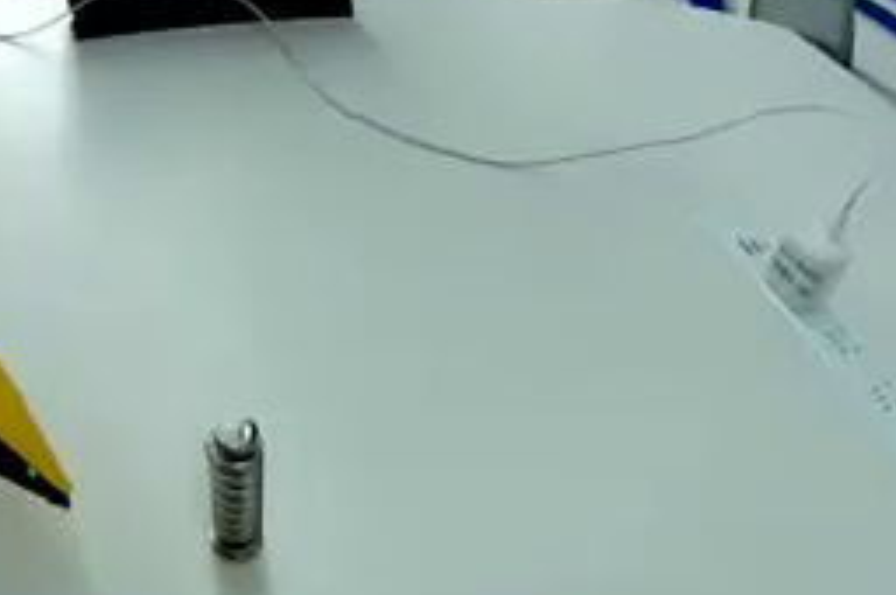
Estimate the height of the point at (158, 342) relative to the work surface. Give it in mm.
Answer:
Its height is 0 mm.
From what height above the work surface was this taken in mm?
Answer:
The camera is at 207 mm.
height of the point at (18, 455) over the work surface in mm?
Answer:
It's 44 mm up.
